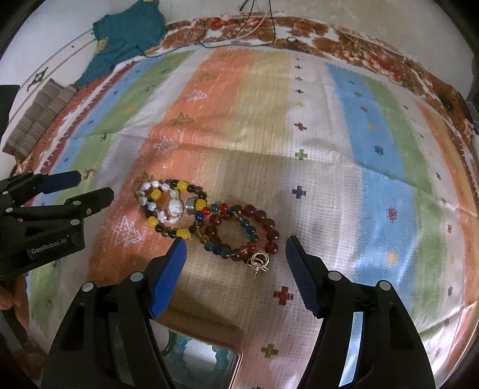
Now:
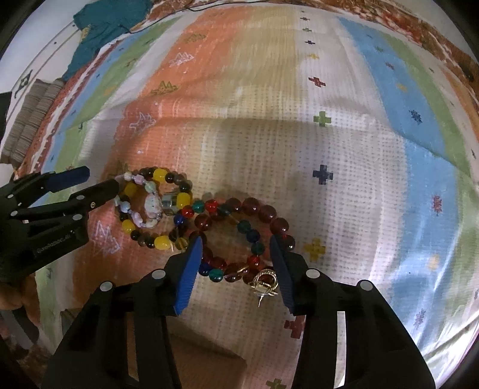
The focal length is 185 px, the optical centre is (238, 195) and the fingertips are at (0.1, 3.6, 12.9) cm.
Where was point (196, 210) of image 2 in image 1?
[212, 210]
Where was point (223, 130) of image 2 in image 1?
[231, 159]
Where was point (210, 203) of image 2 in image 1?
[223, 206]
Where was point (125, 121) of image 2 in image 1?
[149, 141]
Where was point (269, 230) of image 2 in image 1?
[261, 226]
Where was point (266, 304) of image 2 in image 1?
[259, 279]
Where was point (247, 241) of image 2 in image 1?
[247, 234]
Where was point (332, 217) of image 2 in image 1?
[305, 219]
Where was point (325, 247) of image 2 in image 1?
[300, 239]
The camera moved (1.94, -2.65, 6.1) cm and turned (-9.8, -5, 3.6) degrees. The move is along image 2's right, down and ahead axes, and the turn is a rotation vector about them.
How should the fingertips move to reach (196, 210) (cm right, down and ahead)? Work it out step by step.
Match in image 1: (212, 210)
Lens distortion: small
Corrected for the turn = (212, 210) rotated by (9.8, 5, -3.6) degrees = (228, 179)
Shift in x = 228 - 196 = 32 px
Pixels from centre = 228 - 238 = -10 px
Depth = (focal length * move right - pixels from centre * move ahead) / shift = (185 * 1.94 - (-10) * 6.1) / 32 = (358.9 - (-61)) / 32 = 419.9 / 32 = 13.1 cm
Right of the camera = (x - centre x) * depth / focal length = (196 - 238) * 13.1 / 185 = -3.0 cm
Down from the camera = (y - centre y) * depth / focal length = (210 - 195) * 13.1 / 185 = 1.1 cm
Offset = (right, down, depth) - fingertips = (-3.0, 1.1, 13.1) - (0.1, 3.6, 12.9) = (-3.1, -2.5, 0.2) cm
Between the fingers? no
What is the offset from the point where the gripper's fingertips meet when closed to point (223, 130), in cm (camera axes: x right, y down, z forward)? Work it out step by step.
Match in image 1: (231, 159)
Lens distortion: small
Corrected for the turn = (231, 159) rotated by (9.8, 5, -3.6) degrees = (244, 125)
Shift in x = 244 - 223 = 21 px
Pixels from centre = 244 - 238 = 6 px
Depth = (focal length * move right - pixels from centre * move ahead) / shift = (185 * 1.94 - 6 * 6.1) / 21 = (358.9 - 36.6) / 21 = 322.3 / 21 = 15.3 cm
Right of the camera ≈ -1.4 cm
Down from the camera ≈ -5.6 cm
Offset = (right, down, depth) - fingertips = (-1.4, -5.6, 15.3) - (0.1, 3.6, 12.9) = (-1.5, -9.2, 2.4) cm
Between the fingers? no
